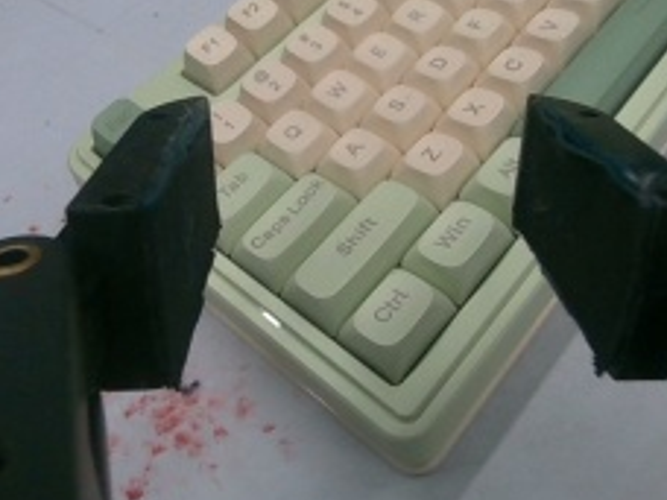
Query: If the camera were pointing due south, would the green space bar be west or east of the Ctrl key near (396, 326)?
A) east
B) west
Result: B)
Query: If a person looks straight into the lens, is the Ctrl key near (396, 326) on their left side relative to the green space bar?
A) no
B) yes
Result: A)
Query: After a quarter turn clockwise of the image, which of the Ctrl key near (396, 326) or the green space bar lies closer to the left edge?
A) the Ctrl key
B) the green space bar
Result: A)
